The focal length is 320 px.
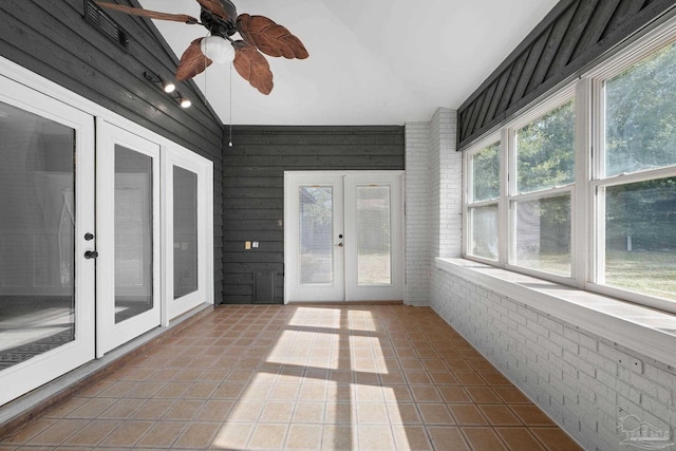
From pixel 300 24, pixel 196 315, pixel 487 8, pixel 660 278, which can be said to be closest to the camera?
pixel 660 278

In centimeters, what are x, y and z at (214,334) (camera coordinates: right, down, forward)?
(-139, 122, 360)

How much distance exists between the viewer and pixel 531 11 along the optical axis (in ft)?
8.01

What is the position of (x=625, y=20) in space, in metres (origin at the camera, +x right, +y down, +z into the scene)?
(1.55, -1.11, 1.73)

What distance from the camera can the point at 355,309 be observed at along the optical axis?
15.1 feet

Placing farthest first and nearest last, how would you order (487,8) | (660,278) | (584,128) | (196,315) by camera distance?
(196,315) > (487,8) > (584,128) > (660,278)

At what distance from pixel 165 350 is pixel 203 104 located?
3087 millimetres

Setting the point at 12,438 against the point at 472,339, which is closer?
the point at 12,438

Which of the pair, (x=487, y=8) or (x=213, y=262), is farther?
(x=213, y=262)

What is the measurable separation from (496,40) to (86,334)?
13.7 feet

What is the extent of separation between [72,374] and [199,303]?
6.60 feet

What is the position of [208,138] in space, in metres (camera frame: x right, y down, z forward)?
(-1.80, -1.21, 4.46)

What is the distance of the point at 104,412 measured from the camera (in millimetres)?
2113

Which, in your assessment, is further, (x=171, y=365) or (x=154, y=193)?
(x=154, y=193)

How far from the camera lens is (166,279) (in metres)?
3.46

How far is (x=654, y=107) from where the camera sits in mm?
1666

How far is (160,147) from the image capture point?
3.40 metres

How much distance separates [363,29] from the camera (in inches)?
119

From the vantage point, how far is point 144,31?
3098 mm

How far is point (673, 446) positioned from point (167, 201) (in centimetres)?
407

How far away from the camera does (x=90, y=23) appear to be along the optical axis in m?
2.46

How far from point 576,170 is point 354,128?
3.29m

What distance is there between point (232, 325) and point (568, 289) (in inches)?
135
